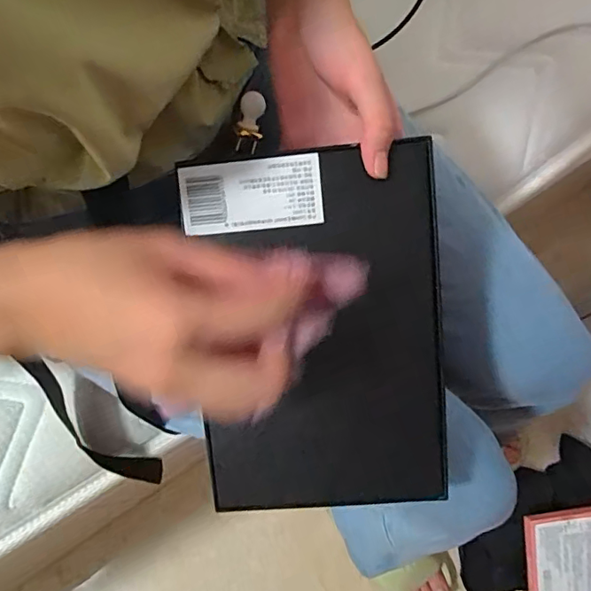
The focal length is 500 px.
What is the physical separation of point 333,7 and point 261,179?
0.107 metres

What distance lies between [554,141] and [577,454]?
0.575m

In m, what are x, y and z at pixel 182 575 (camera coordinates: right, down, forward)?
(-0.183, 0.454, 0.798)

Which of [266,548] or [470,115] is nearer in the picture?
[470,115]

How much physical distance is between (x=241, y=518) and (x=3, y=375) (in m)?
0.528

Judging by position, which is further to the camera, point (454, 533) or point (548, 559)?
point (548, 559)

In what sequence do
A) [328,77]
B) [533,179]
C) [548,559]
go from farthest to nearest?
[548,559] → [533,179] → [328,77]

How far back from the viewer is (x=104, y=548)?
83.0cm

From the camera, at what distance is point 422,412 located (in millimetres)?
323

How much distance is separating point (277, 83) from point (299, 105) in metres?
0.020

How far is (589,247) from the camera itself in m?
0.998

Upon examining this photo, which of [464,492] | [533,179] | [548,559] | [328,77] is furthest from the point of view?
[548,559]

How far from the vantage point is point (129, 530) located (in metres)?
0.834

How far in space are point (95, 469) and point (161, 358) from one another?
0.287 metres

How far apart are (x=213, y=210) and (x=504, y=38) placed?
1.412ft

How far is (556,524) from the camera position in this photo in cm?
74.1

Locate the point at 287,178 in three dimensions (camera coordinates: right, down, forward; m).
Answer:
(-0.005, -0.071, 0.308)

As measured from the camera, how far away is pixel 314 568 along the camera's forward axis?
2.679 ft

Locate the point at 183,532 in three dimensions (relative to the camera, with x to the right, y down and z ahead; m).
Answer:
(-0.187, 0.397, 0.823)

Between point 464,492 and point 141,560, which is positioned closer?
point 464,492

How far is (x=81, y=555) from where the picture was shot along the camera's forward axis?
0.829 metres

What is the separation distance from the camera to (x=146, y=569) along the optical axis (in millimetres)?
801

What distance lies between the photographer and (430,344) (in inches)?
12.52
